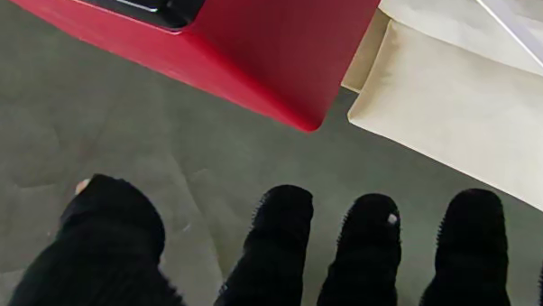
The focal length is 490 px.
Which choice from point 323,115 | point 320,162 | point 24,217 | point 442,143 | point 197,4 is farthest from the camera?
point 24,217

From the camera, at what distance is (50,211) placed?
796 millimetres

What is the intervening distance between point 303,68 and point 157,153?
1.515 feet

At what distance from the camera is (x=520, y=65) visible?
553 mm

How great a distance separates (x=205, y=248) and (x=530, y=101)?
1.519 ft

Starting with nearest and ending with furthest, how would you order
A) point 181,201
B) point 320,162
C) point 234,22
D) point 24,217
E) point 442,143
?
point 234,22
point 442,143
point 320,162
point 181,201
point 24,217

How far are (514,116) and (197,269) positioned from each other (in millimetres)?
459

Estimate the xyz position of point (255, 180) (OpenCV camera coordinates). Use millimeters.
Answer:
(-19, 39, 693)

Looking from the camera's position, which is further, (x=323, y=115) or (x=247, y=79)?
(x=323, y=115)

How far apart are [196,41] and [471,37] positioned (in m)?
0.433

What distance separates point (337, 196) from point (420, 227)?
115 mm

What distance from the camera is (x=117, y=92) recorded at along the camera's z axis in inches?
31.51

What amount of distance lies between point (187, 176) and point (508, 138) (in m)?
0.439

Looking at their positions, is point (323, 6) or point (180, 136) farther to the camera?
point (180, 136)

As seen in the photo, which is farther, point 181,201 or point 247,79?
point 181,201

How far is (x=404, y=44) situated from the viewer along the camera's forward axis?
63.1 cm

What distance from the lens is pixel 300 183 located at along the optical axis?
0.667m

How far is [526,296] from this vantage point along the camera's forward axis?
521 mm

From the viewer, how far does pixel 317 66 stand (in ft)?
1.152

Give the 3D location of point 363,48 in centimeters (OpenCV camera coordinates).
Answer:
(12.7, -14.1, 65.6)

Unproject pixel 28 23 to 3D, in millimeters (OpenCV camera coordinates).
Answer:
(-407, -219, 886)

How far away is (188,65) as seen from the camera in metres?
0.345

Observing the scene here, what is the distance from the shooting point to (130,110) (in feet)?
2.581
